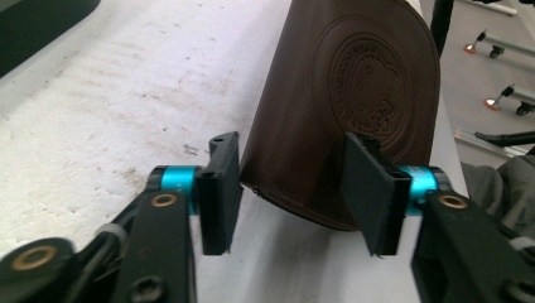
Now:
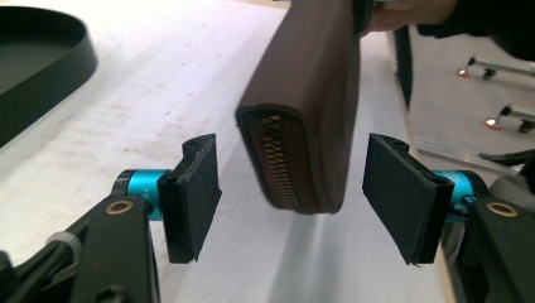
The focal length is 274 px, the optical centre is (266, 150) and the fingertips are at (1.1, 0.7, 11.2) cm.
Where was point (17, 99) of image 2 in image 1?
[18, 21]
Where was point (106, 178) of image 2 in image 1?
[123, 126]
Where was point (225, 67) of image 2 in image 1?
[248, 12]
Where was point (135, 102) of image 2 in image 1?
[150, 42]
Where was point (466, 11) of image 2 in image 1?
out of view
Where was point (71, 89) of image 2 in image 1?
[76, 18]
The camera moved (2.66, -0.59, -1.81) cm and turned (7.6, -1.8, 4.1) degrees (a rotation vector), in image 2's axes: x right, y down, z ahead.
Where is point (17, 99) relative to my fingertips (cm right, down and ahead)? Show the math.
In image 1: (18, 21)
Lens distortion: small, but the parallax is too slight for a reliable depth
Estimated depth ≈ 18.7 cm
Right of the camera ≈ -17.2 cm
Down from the camera ≈ -3.5 cm
Offset = (right, down, depth) - fingertips = (-17.2, -3.5, 18.7) - (1.1, 0.7, 11.2) = (-18.3, -4.2, 7.5) cm
Is that point where the fingertips would close? no
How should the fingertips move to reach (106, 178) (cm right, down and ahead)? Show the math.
In image 1: (123, 126)
Lens distortion: small
Without the rotation = (123, 126) rotated by (-7.6, 1.8, -4.1) degrees = (134, 172)
Shift in x = 134 - 106 = 28 px
Pixels from centre = 134 - 266 = -132 px
Depth = (focal length · move right - pixels from centre · move ahead) / shift = (274 · 2.66 - (-132) · (-1.81)) / 28 = (728.84 - 238.92) / 28 = 489.92 / 28 = 17.5 cm
Right of the camera = (x - centre x) · depth / focal length = (106 - 266) · 17.5 / 274 = -10.2 cm
Down from the camera = (y - centre y) · depth / focal length = (178 - 150) · 17.5 / 274 = 1.8 cm
Offset = (right, down, depth) - fingertips = (-10.2, 1.8, 17.5) - (1.1, 0.7, 11.2) = (-11.3, 1.1, 6.3) cm
Is that point where the fingertips would close? no
